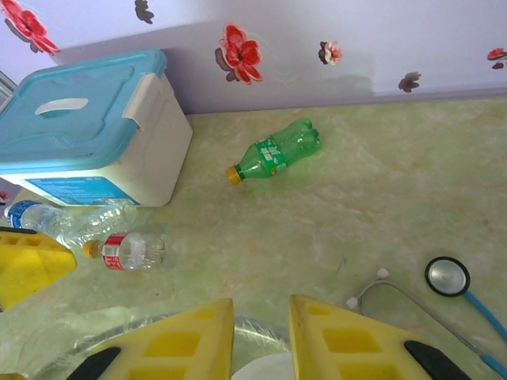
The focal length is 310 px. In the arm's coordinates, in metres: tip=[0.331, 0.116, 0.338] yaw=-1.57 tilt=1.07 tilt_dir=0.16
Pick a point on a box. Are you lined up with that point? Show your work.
Box: at (88, 151)
Spot straight below the gripper: below the image
Error right in the image ≈ -0.274 m
Error up in the image ≈ 0.258 m
Image right, in the arm's axes = (cos(yaw), sin(yaw)) = (cos(-1.57), sin(-1.57)) = (0.001, -1.000)
Image up, in the arm's axes = (-sin(yaw), cos(yaw)) = (1.000, 0.001)
Move = error right × image right + error up × image up = -0.274 × (0.001, -1.000) + 0.258 × (1.000, 0.001) = (0.258, 0.274) m
Target = tip + move = (0.331, 0.116) + (0.258, 0.274) = (0.589, 0.390) m
Length of the move = √(0.258² + 0.274²) = 0.376 m
Lined up (within 0.02 m)? 0.376 ≥ 0.02, so no
